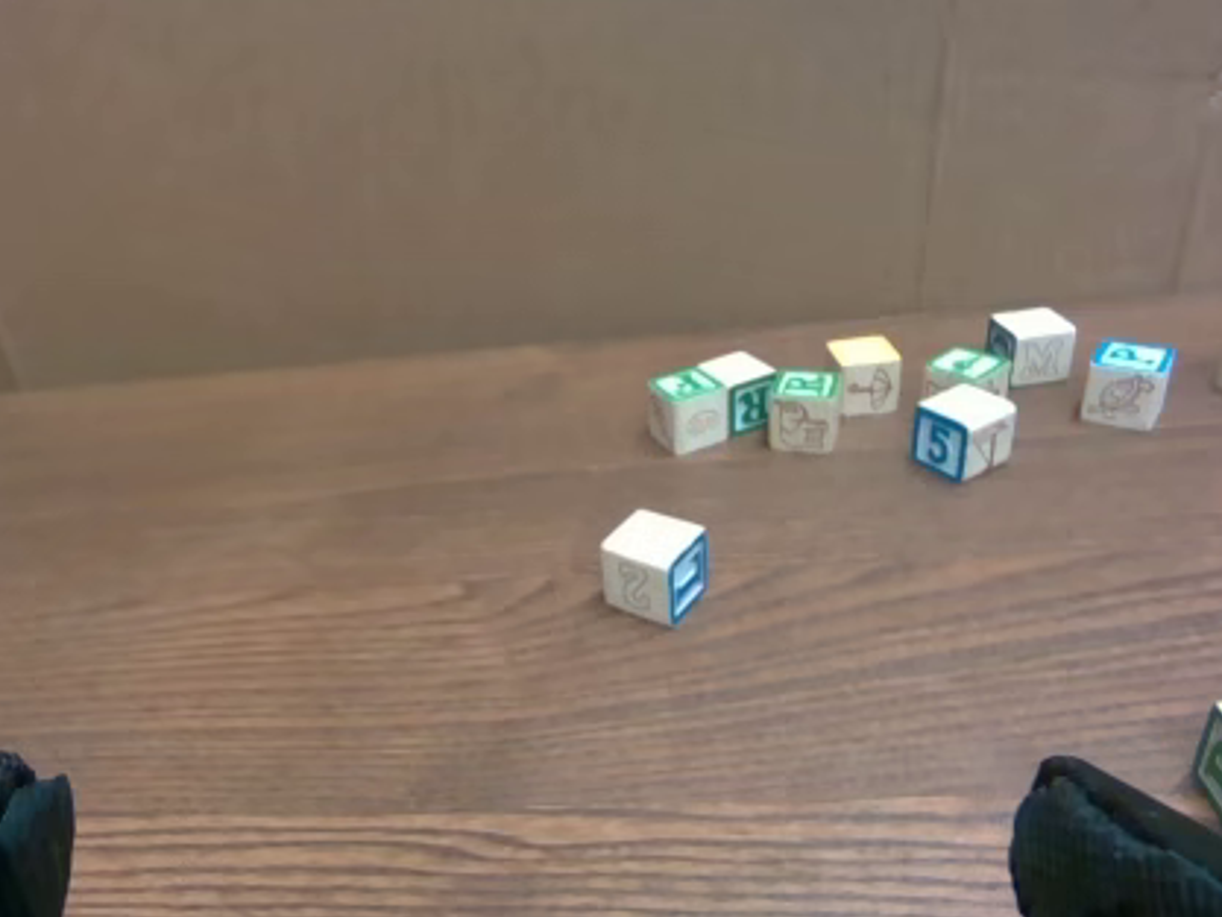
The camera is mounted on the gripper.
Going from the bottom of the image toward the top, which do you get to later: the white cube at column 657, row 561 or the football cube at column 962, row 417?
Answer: the football cube
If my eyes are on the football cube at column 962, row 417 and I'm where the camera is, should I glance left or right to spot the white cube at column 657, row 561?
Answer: left
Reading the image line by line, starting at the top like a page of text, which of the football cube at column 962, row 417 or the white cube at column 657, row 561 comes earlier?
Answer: the football cube
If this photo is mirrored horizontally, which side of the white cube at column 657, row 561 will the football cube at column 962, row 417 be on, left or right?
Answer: left
